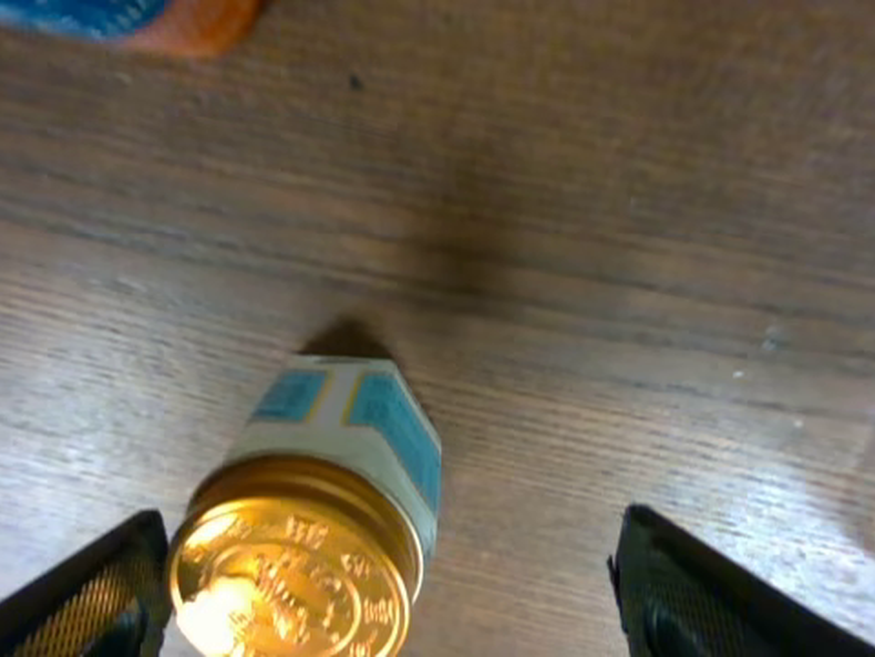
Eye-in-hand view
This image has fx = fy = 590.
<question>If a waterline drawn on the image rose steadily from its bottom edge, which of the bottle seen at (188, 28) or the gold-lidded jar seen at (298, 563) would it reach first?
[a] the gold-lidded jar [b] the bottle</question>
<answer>a</answer>
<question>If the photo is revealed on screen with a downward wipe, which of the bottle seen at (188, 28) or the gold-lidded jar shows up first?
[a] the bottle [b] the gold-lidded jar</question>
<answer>a</answer>
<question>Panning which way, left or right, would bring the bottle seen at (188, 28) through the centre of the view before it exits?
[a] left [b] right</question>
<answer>a</answer>
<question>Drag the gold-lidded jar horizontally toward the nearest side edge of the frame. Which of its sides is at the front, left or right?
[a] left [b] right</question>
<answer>a</answer>
